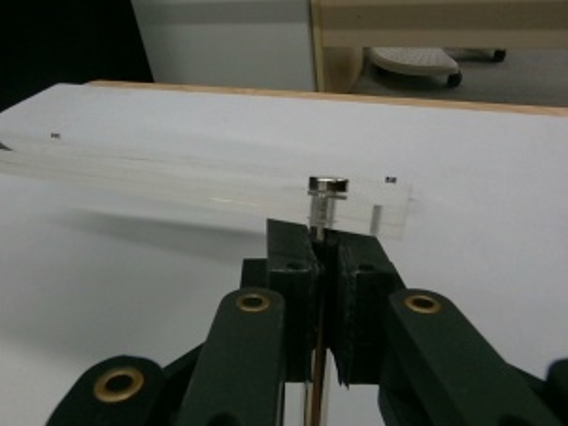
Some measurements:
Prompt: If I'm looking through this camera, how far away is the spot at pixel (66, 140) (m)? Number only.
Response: 0.44

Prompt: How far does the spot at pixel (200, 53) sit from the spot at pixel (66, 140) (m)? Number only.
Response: 1.08

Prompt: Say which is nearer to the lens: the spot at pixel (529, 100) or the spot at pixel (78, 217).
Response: spot at pixel (78, 217)

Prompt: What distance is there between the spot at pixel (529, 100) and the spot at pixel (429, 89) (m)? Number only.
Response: 0.36

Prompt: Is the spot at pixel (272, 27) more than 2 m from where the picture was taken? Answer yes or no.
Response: No.

